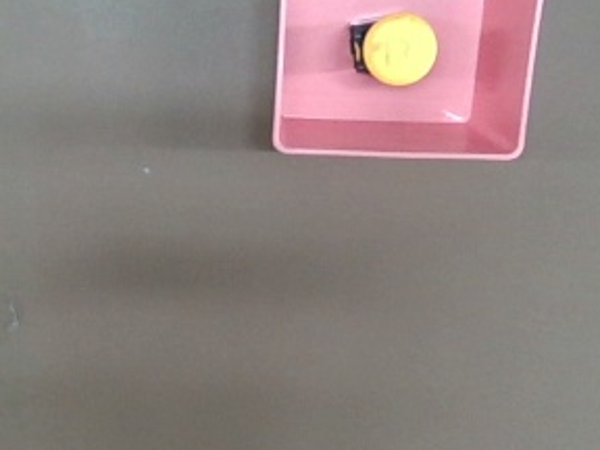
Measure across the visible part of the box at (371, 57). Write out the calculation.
True size ≈ 15.4 cm
Edge pixels: (277, 53), (535, 64)
Apparent size = √((535 - 277)² + (64 - 53)²) = 258 px
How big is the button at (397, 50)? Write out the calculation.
True size ≈ 4.0 cm
Edge pixels: (361, 50), (436, 50)
Apparent size = 436 - 361 = 75 px
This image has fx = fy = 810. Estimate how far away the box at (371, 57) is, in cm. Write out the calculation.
Distance from the camera = focal length · true size / apparent size = 810 · 15.4 / 258 = 48.3 cm
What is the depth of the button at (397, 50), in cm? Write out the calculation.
Distance from the camera = focal length · true size / apparent size = 810 · 4.0 / 75 = 43.2 cm
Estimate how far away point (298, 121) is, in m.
0.522
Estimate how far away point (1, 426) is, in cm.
58.4
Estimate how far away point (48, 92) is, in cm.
52.0
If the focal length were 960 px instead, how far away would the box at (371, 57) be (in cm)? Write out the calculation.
Distance from the camera = focal length · true size / apparent size = 960 · 15.4 / 258 = 57.3 cm
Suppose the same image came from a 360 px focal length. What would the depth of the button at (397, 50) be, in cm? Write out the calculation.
Distance from the camera = focal length · true size / apparent size = 360 · 4.0 / 75 = 19.2 cm
